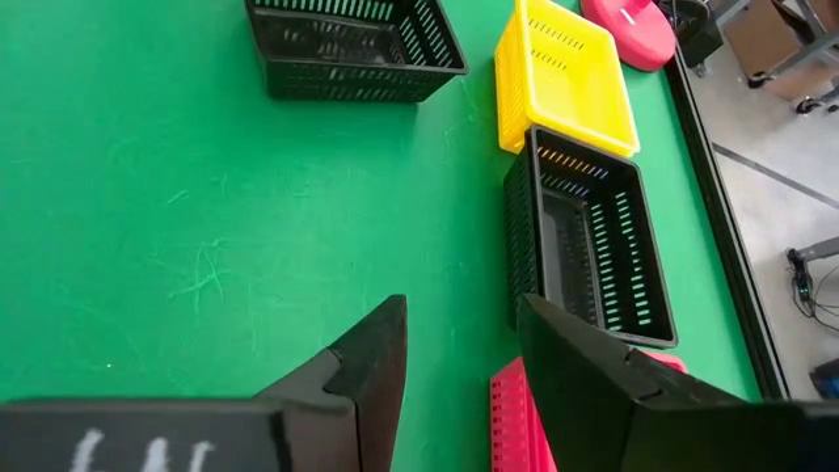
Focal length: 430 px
In the gripper's forward direction, the gap from the tips to the yellow basket at column 560, row 85 measures 36.1 centimetres.
The along-axis distance from the fingertips to the black basket at column 581, row 241 works out to 23.9 centimetres.
To face the yellow basket at column 560, row 85 head-on, the hand should translate 12.8 centimetres to the right and 4.9 centimetres up.
To reach the black basket at column 581, row 241, the hand has to go right.
